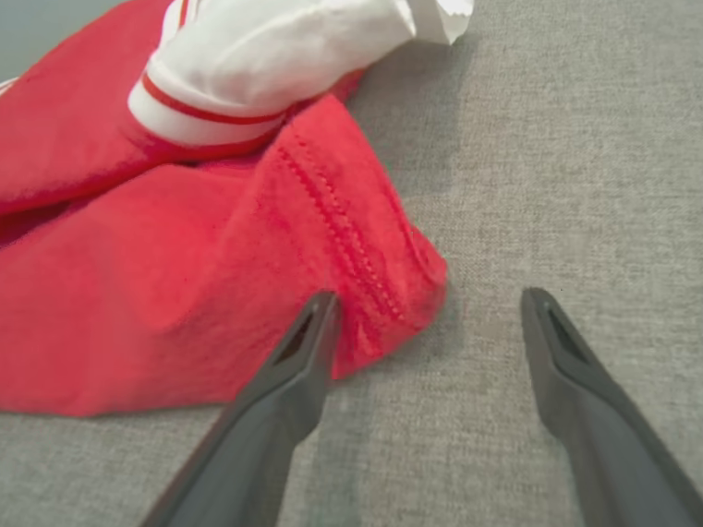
1. Work out how far the spot at (645, 465) is from the camera's viewpoint.
5.9 cm
2. depth of the spot at (615, 444)
6.3 cm
3. quick check: the spot at (381, 252) or the spot at (248, 41) closer to cam?
the spot at (381, 252)
4. Q: distance between the spot at (220, 447) and the spot at (427, 393)?
4.9 cm
